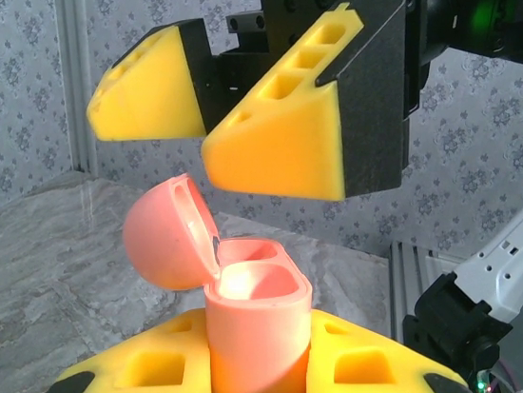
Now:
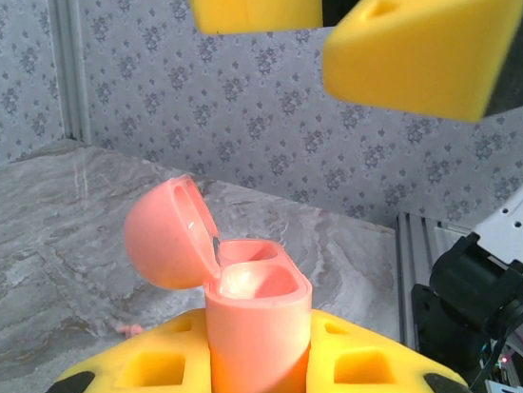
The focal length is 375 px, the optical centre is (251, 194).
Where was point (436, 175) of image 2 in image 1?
[426, 207]
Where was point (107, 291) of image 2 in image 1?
[119, 326]
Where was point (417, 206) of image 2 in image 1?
[409, 236]
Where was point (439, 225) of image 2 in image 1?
[430, 253]
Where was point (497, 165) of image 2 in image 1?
[483, 198]
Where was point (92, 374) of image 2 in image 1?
on the gripper
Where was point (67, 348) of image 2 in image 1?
hidden
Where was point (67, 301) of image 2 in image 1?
[82, 337]
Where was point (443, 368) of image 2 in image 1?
on the gripper
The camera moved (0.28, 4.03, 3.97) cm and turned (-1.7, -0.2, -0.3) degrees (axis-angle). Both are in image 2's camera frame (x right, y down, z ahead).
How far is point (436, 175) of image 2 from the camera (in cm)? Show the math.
Same point in image 1: (426, 207)
Lens distortion: small
With the camera's turn undone = (426, 207) rotated by (1.7, 0.2, 0.3) degrees = (427, 197)
Parallax in y = 197 - 175 = 22 px
Pixels from centre = 197 - 194 = 3 px
Depth = (focal length * move down - pixels from centre * move ahead) / parallax = (375 * 4.03 - 3 * 3.97) / 22 = (1511.25 - 11.91) / 22 = 1499.34 / 22 = 68.2 cm
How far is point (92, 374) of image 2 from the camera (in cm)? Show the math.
Same point in image 1: it moves with the camera, so can't triangulate
Depth by eye ~ 6.2 cm
